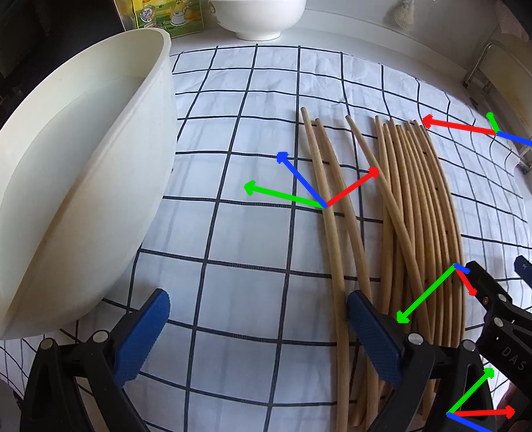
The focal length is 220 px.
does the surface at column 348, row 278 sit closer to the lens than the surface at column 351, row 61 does yes
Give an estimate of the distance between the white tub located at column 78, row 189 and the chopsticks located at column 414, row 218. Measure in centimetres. Approximately 18.4 centimetres.
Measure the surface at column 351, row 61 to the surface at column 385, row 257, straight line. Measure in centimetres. That's roughly 20.8 centimetres.
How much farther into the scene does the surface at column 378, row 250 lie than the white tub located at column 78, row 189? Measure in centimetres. The surface at column 378, row 250 is 7.5 centimetres farther back.
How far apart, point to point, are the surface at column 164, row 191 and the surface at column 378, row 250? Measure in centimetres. Close to 14.1 centimetres.
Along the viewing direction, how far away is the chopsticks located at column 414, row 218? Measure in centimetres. Maybe 13.2 centimetres.
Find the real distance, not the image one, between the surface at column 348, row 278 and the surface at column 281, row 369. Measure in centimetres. ~6.4 centimetres
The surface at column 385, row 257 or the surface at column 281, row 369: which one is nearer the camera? The surface at column 281, row 369 sits closer.
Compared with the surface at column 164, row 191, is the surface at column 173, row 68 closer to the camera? no
